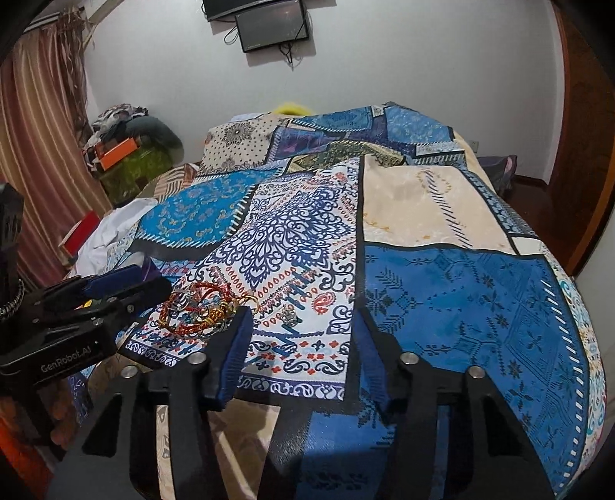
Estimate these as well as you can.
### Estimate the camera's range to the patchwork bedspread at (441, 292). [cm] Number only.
14.4

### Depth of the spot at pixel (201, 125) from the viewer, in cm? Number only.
142.2

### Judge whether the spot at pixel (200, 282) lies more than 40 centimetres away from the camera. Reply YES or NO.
NO

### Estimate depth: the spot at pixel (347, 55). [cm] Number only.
98.0

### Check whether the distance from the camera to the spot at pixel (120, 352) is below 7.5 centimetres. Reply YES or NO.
NO

